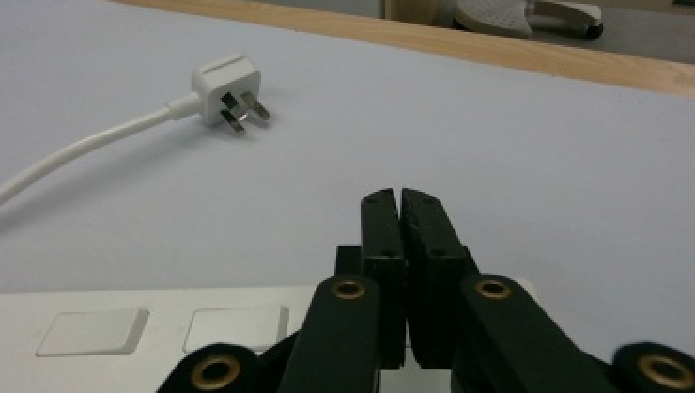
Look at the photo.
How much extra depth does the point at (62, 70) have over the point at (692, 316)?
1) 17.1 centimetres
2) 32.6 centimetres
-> 1)
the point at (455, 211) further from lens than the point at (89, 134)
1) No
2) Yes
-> 1)
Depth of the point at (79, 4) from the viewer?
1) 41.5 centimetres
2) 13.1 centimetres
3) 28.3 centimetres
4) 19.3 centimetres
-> 1)
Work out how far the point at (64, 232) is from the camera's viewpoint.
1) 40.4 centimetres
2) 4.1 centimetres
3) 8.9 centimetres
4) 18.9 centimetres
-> 4)
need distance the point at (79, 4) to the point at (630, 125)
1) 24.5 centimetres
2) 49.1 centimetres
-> 2)
